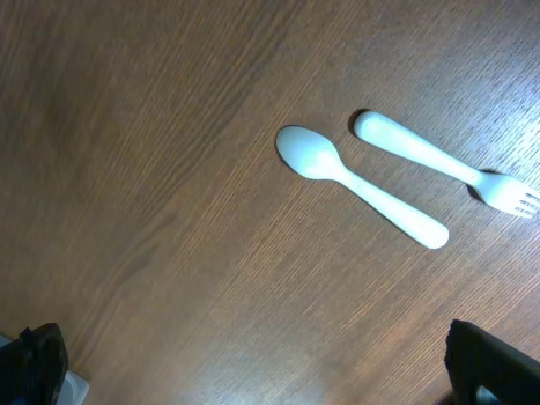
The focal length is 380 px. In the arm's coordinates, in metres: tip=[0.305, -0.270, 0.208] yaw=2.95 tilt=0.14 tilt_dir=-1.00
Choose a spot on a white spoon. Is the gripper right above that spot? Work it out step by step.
White spoon: pixel (308, 151)
Spot straight below the gripper: (274, 163)
Gap right in the image: about 0.025 m
Gap up in the image: about 0.012 m
Image right, in the arm's axes = (cos(yaw), sin(yaw)) = (cos(2.95), sin(2.95)) = (-0.982, 0.190)
Image up, in the arm's axes = (-sin(yaw), cos(yaw)) = (-0.190, -0.982)
Move = gap right * image right + gap up * image up = 0.025 * (-0.982, 0.190) + 0.012 * (-0.190, -0.982) = (-0.027, -0.007) m
Goal = tip + move = (0.305, -0.270) + (-0.027, -0.007) = (0.278, -0.277) m
Length of the move = sqrt((-0.027)^2 + (-0.007)^2) = 0.028 m
Lined up (within 0.02 m)? 0.028 >= 0.02, so no
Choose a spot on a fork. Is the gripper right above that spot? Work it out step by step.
Fork: pixel (502, 191)
Spot straight below the gripper: (274, 163)
Gap right in the image: about 0.170 m
Gap up in the image: about -0.015 m
Image right, in the arm's axes = (cos(yaw), sin(yaw)) = (cos(2.95), sin(2.95)) = (-0.982, 0.190)
Image up, in the arm's axes = (-sin(yaw), cos(yaw)) = (-0.190, -0.982)
Move = gap right * image right + gap up * image up = 0.170 * (-0.982, 0.190) + (-0.015) * (-0.190, -0.982) = (-0.164, 0.047) m
Goal = tip + move = (0.305, -0.270) + (-0.164, 0.047) = (0.141, -0.223) m
Length of the move = sqrt((-0.164)^2 + 0.047^2) = 0.171 m
Lined up (within 0.02 m)? 0.171 >= 0.02, so no
